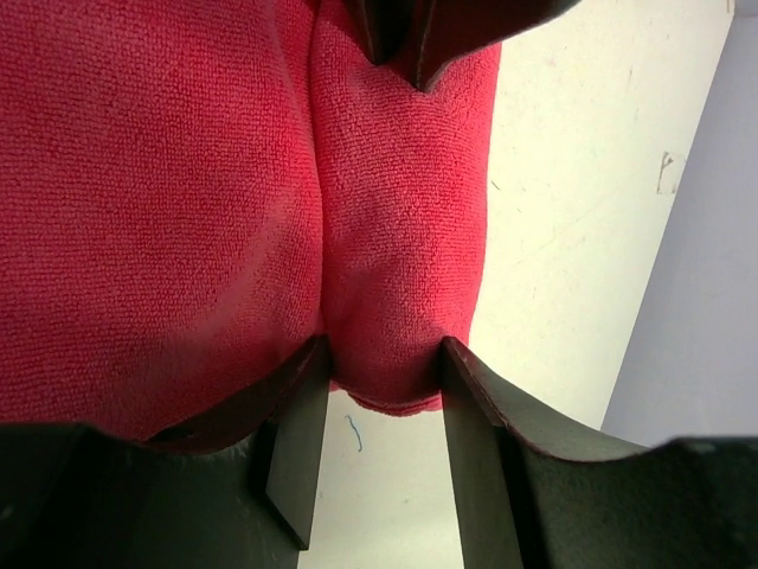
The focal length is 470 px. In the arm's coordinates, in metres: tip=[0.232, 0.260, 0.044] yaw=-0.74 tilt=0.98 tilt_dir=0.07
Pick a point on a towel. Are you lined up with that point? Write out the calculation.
Towel: at (213, 178)
Where the gripper would land, going straight down: (384, 348)
Error right in the image ≈ -0.049 m
Error up in the image ≈ 0.053 m
Image right, in the arm's axes = (cos(yaw), sin(yaw)) = (cos(-0.74), sin(-0.74)) = (0.738, -0.674)
Image up, in the arm's axes = (-sin(yaw), cos(yaw)) = (0.674, 0.738)
Move = error right × image right + error up × image up = -0.049 × (0.738, -0.674) + 0.053 × (0.674, 0.738) = (0.000, 0.072) m
New position = tip + move = (0.232, 0.260) + (0.000, 0.072) = (0.232, 0.332) m
Length of the move = √(0.000² + 0.072²) = 0.072 m
Lined up (within 0.02 m)? 0.072 ≥ 0.02, so no
